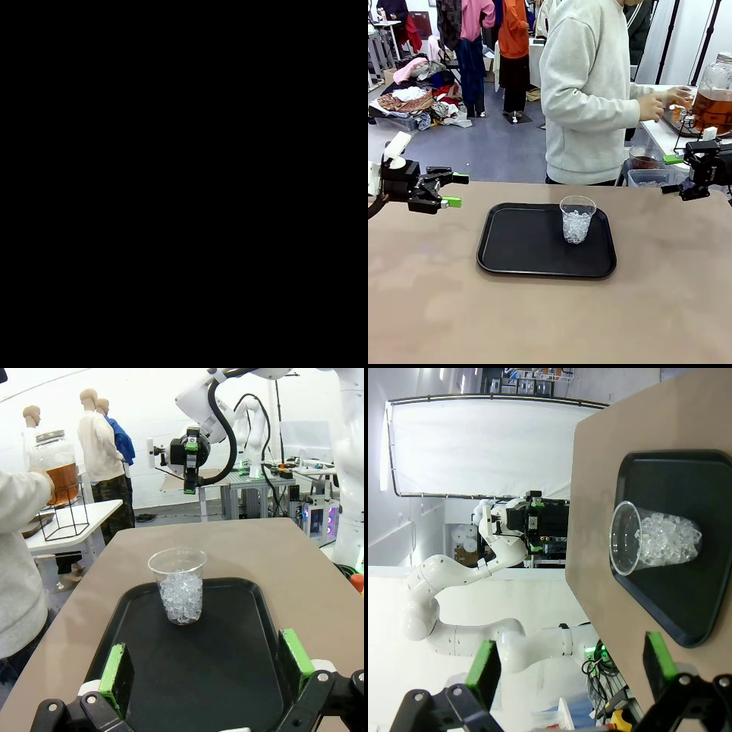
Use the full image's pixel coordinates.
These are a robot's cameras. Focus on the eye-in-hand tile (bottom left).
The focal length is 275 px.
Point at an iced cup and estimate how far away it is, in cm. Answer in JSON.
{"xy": [178, 588], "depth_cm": 39.8}
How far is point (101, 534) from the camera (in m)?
2.27
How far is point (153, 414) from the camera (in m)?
3.60
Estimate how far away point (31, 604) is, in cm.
51.6
